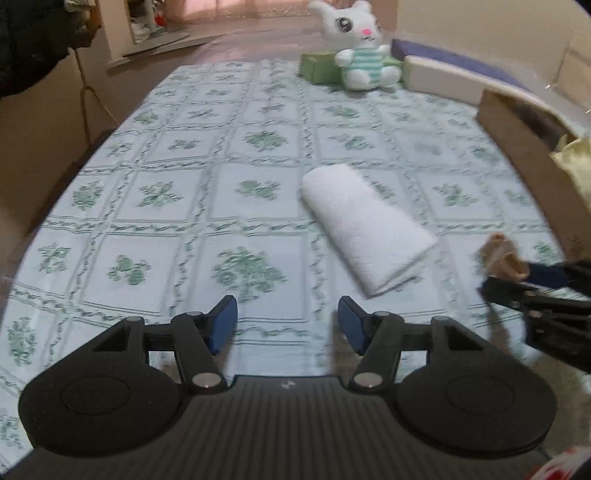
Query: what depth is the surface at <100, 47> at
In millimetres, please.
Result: It's 931 millimetres away.
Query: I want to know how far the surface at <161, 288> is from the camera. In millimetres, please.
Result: Close to 184 millimetres.
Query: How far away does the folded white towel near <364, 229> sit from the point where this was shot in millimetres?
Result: The camera is 193 millimetres from the folded white towel near <364, 229>.
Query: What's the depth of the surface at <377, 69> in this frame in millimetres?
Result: Around 389 millimetres.
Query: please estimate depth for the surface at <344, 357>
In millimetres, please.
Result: It's roughly 152 millimetres from the lens.
